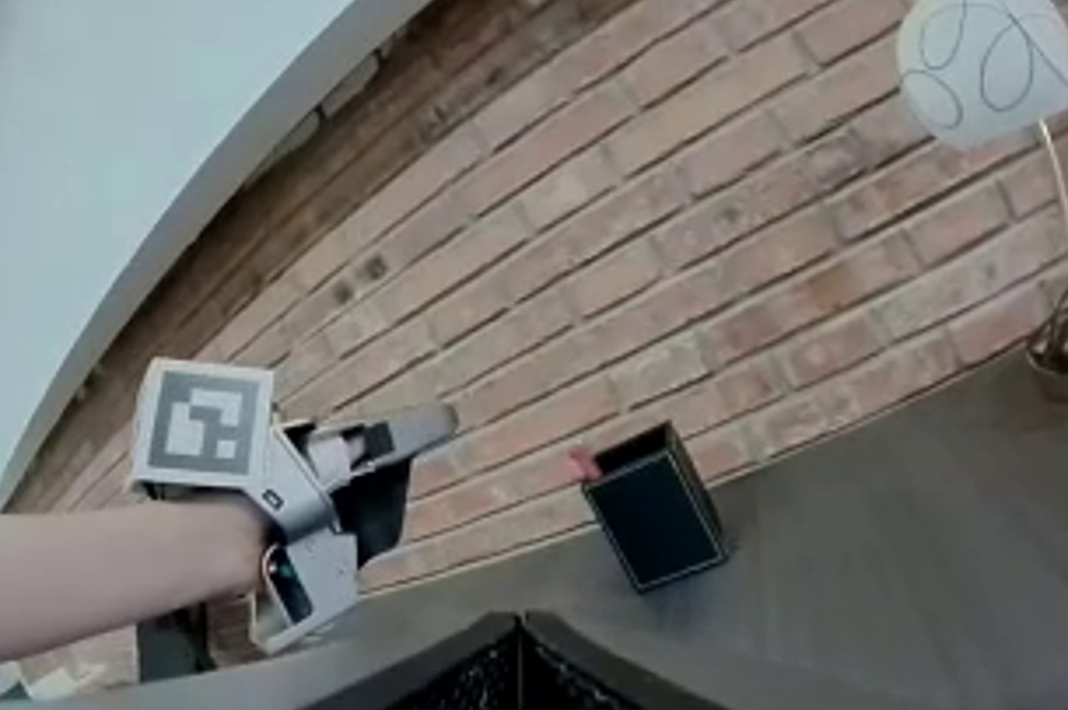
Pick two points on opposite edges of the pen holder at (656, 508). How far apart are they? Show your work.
Real size ~ 9.2 cm
Opposite edges: (606, 534), (700, 487)
Apparent size = sqrt((700 - 606)**2 + (534 - 487)**2) = 105 px
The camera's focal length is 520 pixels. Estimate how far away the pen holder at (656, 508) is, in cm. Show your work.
Depth = focal length * real size / apparent size = 520 * 9.2 / 105 = 45.6 cm
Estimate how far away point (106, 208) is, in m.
0.722
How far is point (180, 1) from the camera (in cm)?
58.7
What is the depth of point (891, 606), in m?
0.273
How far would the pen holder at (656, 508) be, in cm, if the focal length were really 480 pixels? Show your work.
Depth = focal length * real size / apparent size = 480 * 9.2 / 105 = 42.1 cm
